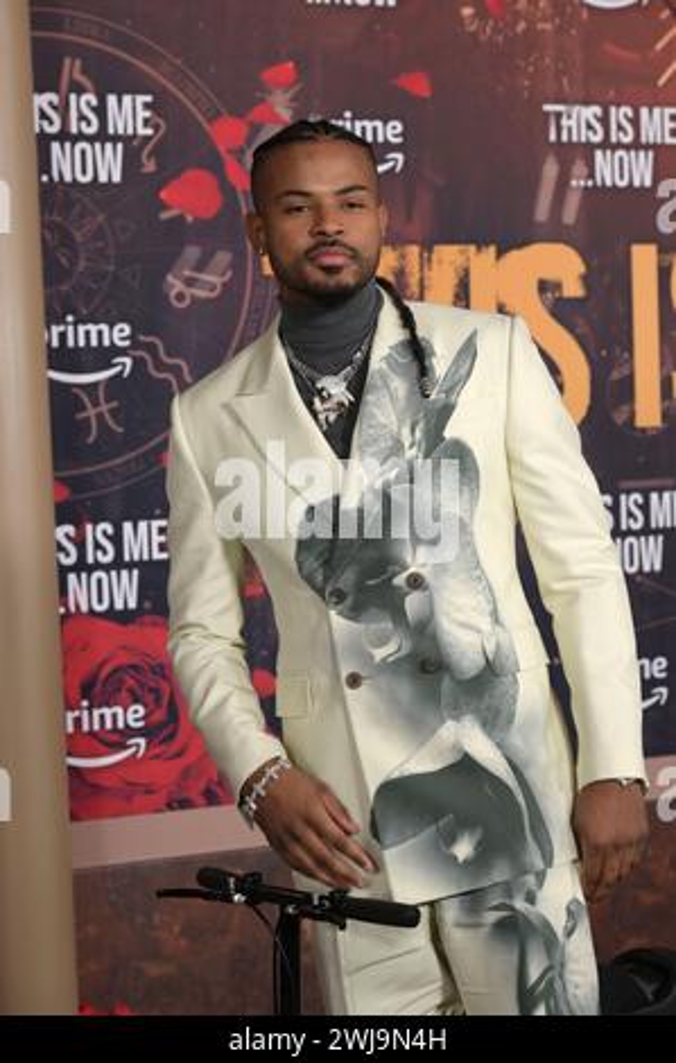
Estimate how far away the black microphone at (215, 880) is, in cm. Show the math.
Edges: (196, 875), (236, 883)
Actual size across the view ≈ 5.4 cm
Apparent size = sqrt((236 - 196)^2 + (883 - 875)^2) = 41 px
Focal length ≈ 1660 px
Distance = focal length * actual size / apparent size = 1660 * 5.4 / 41 = 218.6 cm
